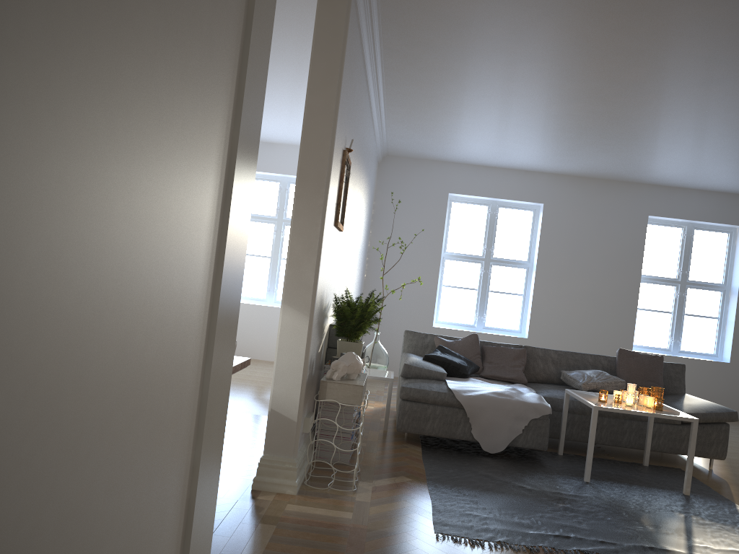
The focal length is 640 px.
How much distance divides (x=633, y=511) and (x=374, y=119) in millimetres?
4041

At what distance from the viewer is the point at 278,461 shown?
129 inches

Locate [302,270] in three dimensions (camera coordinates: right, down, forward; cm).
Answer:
(-35, -9, 331)

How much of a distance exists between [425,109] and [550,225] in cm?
293

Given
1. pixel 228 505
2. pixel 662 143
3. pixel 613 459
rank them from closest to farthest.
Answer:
pixel 228 505 → pixel 613 459 → pixel 662 143

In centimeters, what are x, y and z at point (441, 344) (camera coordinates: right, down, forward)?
(64, 51, 570)

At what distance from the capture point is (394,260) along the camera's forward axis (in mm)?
8151

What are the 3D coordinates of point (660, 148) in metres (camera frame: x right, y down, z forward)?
(2.86, -1.36, 6.29)

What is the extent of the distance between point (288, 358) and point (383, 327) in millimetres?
4885

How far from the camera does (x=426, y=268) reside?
26.7 feet

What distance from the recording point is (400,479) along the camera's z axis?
3748 millimetres

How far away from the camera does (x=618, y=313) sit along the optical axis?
803 centimetres

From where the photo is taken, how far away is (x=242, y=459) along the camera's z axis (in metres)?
3.76

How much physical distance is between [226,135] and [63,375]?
0.53m

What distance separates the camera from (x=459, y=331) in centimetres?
811

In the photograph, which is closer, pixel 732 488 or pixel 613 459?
pixel 732 488

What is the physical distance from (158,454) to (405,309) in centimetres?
731

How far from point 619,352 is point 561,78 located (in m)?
2.49

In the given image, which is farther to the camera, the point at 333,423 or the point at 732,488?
the point at 732,488

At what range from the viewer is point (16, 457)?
53 centimetres

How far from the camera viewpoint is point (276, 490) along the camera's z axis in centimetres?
326

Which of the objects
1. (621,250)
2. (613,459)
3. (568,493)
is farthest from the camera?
(621,250)

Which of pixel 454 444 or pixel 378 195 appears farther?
pixel 378 195
